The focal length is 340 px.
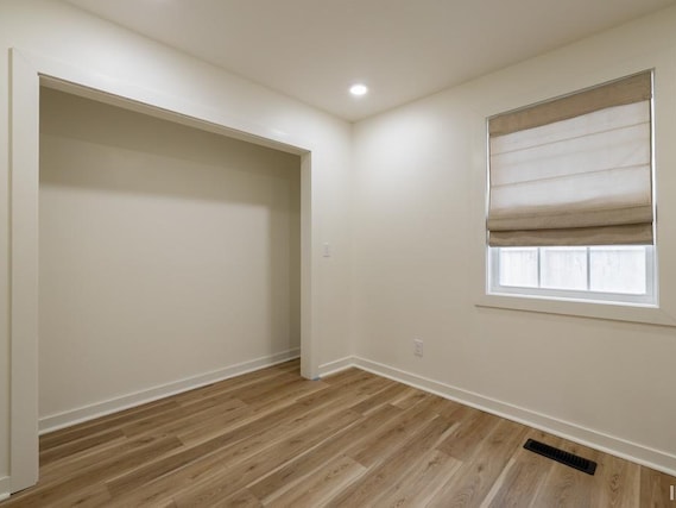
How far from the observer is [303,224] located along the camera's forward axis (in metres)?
3.25

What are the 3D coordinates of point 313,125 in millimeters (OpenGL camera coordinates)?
(-231, 1217, -3185)

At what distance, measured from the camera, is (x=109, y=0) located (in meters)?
1.89

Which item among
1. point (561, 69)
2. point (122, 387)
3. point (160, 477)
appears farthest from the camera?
point (122, 387)

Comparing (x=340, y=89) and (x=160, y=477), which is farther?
(x=340, y=89)

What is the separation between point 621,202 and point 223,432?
2.91 meters

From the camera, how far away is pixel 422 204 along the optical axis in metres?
2.95

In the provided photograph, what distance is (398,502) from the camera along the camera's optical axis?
5.38 ft

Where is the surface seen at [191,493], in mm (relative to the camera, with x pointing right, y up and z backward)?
(-737, -1210, -1721)

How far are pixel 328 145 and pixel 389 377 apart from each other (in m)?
2.34

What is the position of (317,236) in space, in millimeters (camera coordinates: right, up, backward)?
(-189, 173, -3235)

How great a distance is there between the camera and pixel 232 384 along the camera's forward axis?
10.2ft

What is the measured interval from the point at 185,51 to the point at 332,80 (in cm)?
107

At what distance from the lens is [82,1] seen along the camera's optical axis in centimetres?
191

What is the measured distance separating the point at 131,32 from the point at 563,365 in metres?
3.52

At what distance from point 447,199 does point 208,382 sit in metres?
2.69

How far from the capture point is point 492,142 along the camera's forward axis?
2532 millimetres

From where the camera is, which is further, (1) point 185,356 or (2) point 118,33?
(1) point 185,356

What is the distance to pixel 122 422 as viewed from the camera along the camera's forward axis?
2439 millimetres

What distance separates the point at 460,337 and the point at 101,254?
2.87 metres

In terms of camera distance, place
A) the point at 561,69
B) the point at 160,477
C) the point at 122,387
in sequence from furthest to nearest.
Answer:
the point at 122,387
the point at 561,69
the point at 160,477

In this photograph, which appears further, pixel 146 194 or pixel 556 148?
pixel 146 194

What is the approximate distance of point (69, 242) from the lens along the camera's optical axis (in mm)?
2450
